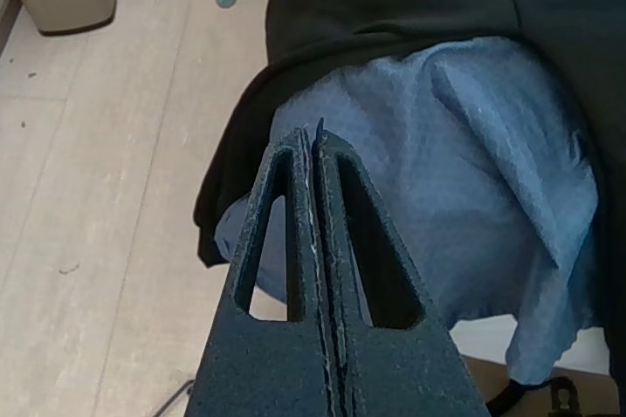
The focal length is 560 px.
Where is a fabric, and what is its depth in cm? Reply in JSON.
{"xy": [450, 115], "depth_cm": 33.1}
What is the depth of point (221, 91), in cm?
111.1
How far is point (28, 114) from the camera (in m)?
1.13
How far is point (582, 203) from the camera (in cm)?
32.1
